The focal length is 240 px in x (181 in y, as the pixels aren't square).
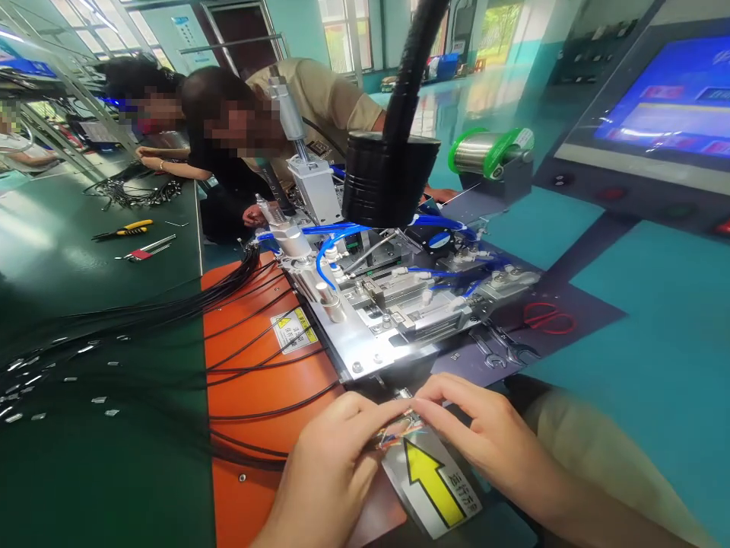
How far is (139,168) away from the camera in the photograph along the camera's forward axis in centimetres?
129.1

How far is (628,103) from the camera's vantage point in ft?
0.822

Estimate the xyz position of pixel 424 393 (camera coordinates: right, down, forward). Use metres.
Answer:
(0.048, 0.129, 0.198)

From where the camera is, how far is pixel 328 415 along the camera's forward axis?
178 millimetres

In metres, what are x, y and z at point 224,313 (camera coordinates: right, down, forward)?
(-0.231, 0.086, 0.381)

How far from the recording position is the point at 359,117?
2.053 feet

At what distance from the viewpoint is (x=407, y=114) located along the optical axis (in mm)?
101

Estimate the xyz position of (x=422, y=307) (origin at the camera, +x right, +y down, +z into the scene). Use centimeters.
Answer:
(7.2, 5.7, 31.2)

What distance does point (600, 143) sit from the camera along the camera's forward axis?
0.910 ft

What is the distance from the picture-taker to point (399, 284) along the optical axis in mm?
357

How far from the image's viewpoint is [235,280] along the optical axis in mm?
427

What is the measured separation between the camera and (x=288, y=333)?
334 mm
